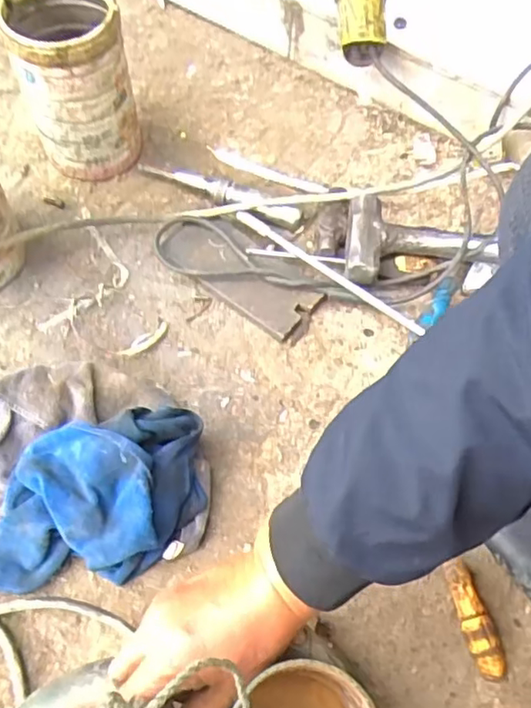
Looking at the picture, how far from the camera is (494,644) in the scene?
53.7 centimetres

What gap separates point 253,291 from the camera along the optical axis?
2.432 ft

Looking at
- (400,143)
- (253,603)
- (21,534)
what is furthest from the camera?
(400,143)

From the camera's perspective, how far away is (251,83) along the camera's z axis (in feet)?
3.119

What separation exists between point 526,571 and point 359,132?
0.627 m

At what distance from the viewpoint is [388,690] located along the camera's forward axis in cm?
54.4

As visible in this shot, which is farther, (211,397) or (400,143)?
(400,143)

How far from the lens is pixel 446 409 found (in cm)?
29.2

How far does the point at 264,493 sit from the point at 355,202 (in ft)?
1.190

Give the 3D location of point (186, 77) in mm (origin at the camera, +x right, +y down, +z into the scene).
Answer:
(-116, -405, 943)

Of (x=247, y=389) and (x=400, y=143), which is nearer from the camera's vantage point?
(x=247, y=389)

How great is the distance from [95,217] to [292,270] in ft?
0.846

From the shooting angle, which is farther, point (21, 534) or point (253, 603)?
point (21, 534)

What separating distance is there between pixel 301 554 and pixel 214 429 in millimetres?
316

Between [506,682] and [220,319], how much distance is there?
0.487m

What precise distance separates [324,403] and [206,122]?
1.557 ft

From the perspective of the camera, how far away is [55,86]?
723 millimetres

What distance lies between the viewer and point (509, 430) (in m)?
0.282

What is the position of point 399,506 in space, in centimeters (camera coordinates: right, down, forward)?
(7.2, 8.1, 32.2)

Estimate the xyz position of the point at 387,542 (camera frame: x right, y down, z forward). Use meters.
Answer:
(0.068, 0.104, 0.333)

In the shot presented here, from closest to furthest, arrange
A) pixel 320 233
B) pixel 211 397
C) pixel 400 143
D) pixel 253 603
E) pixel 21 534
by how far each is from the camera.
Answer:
pixel 253 603
pixel 21 534
pixel 211 397
pixel 320 233
pixel 400 143

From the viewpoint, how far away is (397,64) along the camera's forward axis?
0.818 metres

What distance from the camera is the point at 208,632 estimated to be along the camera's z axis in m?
0.364
